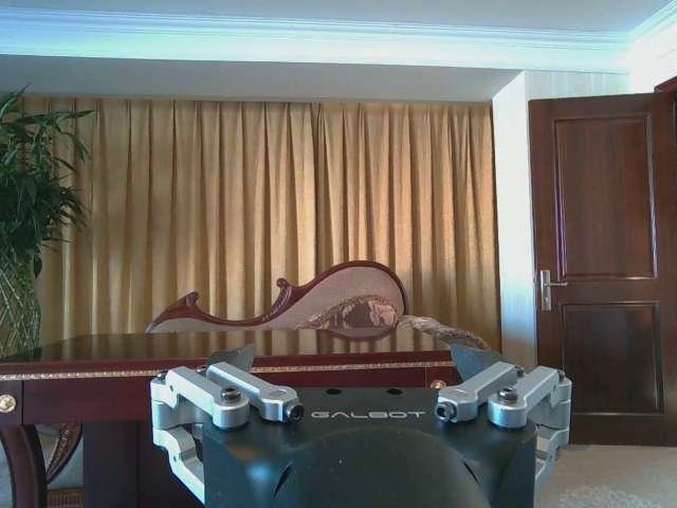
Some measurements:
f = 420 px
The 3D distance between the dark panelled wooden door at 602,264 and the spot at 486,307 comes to 1.09m.
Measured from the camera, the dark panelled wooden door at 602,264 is 2.38m away.
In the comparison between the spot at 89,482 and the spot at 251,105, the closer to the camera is the spot at 89,482.
